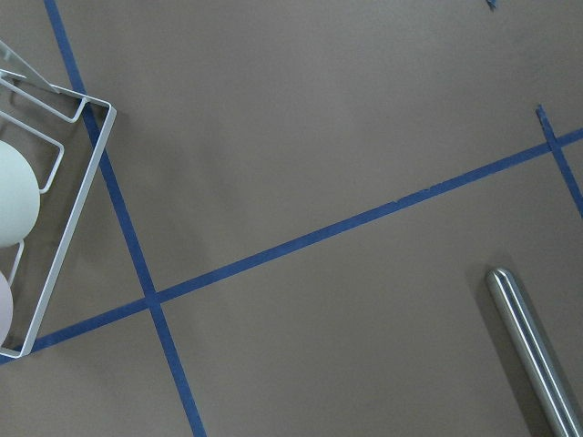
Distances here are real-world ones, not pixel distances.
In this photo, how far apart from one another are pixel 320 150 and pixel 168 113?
143 mm

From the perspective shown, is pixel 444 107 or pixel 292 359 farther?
pixel 444 107

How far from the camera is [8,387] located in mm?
354

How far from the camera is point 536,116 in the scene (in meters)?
0.409

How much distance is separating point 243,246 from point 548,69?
1.130 feet

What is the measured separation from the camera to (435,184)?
395 mm

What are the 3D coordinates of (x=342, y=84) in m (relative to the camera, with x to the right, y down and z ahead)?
(0.047, -0.130, 0.401)

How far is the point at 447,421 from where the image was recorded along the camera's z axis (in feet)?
1.217

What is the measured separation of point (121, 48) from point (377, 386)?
1.262 ft

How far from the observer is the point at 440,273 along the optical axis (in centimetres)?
38.6

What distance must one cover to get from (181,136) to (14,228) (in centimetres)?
15.9

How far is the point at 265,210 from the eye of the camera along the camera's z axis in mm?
383

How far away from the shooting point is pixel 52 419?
1.157ft

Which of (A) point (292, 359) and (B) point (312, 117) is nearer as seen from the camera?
(A) point (292, 359)

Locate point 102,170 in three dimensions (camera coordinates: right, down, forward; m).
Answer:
(-0.169, -0.045, 0.379)

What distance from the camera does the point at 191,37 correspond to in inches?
15.68

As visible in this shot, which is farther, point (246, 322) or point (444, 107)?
point (444, 107)

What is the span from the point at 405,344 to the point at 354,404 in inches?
2.71

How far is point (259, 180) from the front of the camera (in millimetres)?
386

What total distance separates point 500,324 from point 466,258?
0.218ft

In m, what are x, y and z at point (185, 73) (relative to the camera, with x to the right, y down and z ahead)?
(-0.099, -0.137, 0.394)
